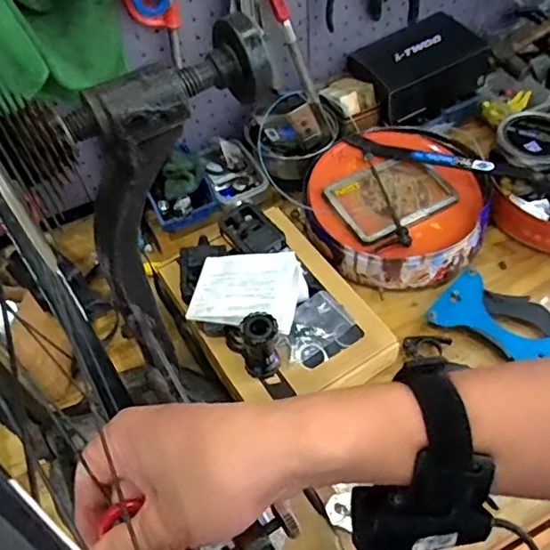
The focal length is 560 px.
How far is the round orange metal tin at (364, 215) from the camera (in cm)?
90.7
